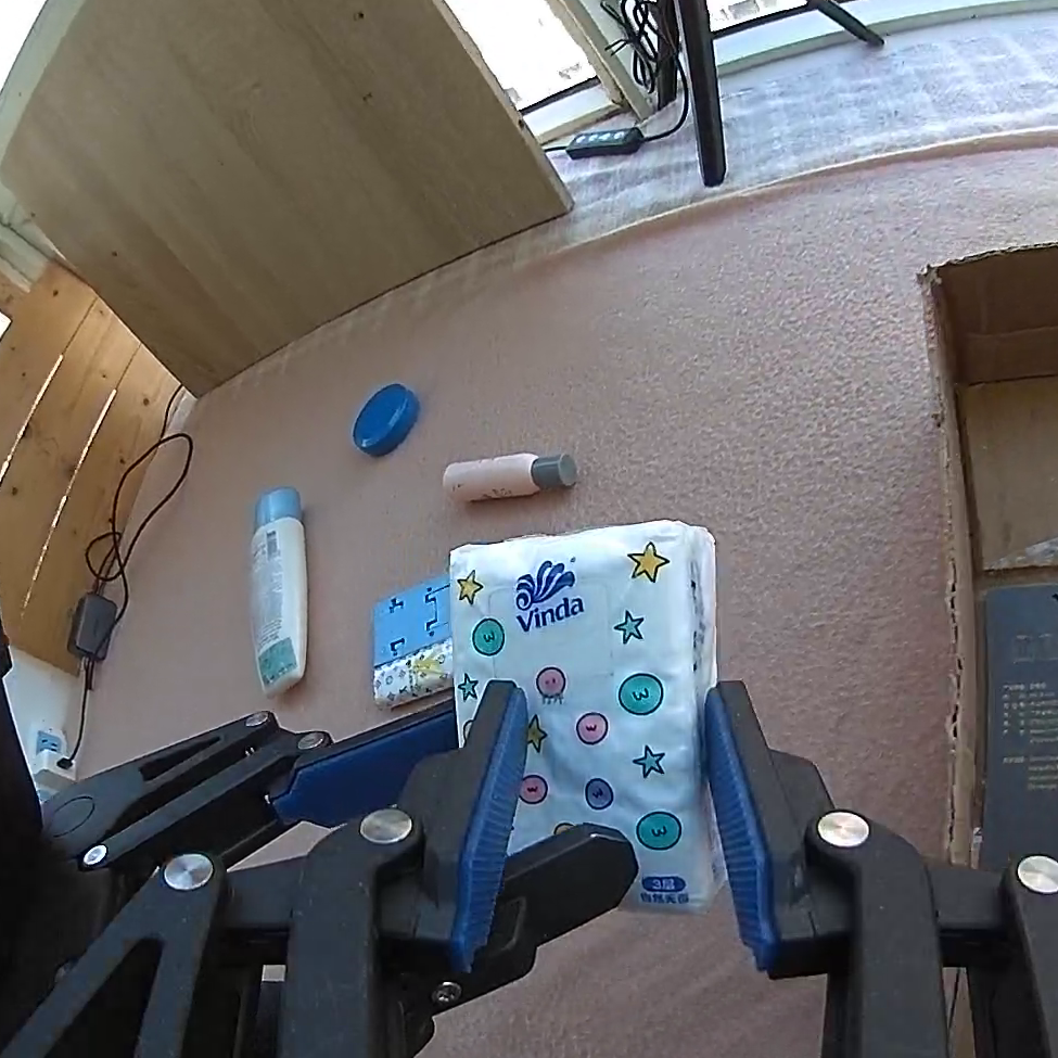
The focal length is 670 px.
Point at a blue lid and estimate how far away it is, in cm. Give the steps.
Location: (387, 419)
Opposite edges: (363, 454), (408, 386)
Size in the image = sqrt((408 - 363)^2 + (454 - 386)^2) = 82 px
True size: about 5.3 cm
Distance = focal length * true size / size in the image = 670 * 5.3 / 82 = 43.3 cm
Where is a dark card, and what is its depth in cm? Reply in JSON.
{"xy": [1049, 710], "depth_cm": 17.2}
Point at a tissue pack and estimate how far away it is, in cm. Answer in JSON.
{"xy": [599, 699], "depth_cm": 11.9}
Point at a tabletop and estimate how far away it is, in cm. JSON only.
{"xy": [773, 384], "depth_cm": 28.9}
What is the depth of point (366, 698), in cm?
33.0
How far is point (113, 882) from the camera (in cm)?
9.7
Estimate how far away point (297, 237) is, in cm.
49.1
